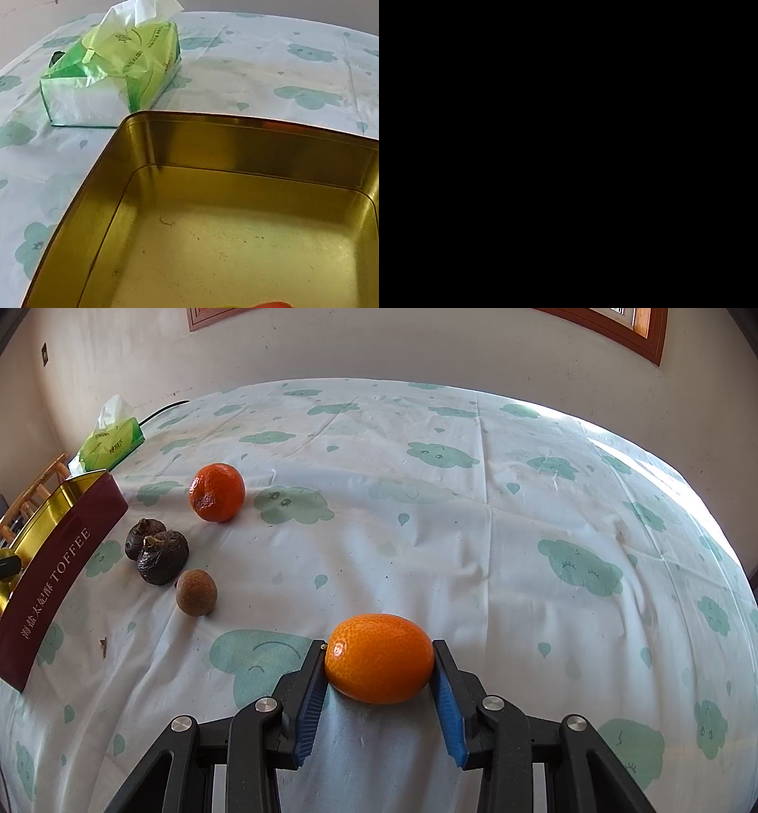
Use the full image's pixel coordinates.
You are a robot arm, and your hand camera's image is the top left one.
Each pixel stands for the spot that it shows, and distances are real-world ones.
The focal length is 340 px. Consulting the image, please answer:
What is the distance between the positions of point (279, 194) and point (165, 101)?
0.508 feet

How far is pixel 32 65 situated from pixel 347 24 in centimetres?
74.5

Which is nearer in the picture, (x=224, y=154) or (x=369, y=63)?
(x=224, y=154)

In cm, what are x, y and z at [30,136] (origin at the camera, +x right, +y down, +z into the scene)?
(-15.4, -2.4, 30.8)

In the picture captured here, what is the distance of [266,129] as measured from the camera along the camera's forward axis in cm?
21.3

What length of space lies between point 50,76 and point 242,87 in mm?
186

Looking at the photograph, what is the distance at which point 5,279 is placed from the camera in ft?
0.626

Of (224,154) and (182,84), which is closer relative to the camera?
(224,154)

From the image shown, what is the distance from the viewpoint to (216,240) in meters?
0.201

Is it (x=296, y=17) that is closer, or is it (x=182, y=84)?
(x=182, y=84)

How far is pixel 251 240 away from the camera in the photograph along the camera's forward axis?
0.199 m

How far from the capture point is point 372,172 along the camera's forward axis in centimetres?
20.4

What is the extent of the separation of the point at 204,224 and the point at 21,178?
0.162 m

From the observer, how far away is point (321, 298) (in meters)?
0.166

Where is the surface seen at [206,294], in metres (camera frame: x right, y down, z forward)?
(0.009, 0.076, 0.173)

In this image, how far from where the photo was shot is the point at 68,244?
6.40 inches

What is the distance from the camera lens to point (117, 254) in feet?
0.646
